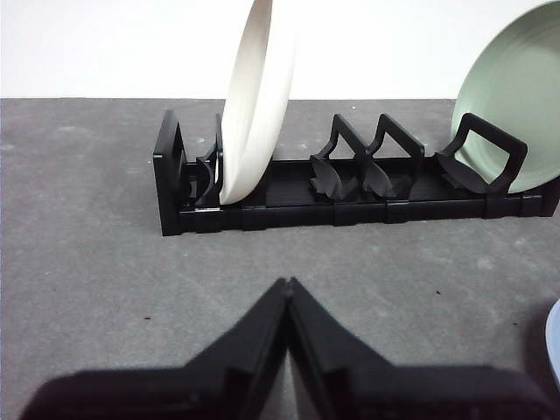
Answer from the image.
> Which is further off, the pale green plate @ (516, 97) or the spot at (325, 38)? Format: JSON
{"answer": "spot at (325, 38)"}
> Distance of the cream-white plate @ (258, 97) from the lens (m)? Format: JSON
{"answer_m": 0.284}
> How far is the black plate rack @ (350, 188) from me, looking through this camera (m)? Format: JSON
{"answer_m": 0.395}
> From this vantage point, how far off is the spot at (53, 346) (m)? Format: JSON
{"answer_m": 0.252}
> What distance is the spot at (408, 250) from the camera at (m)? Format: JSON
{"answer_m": 0.357}
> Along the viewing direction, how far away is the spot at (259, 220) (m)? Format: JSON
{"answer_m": 0.368}
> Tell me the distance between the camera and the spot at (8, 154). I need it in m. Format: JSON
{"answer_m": 0.478}
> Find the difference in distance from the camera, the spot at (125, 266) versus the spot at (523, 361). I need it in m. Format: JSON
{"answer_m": 0.059}
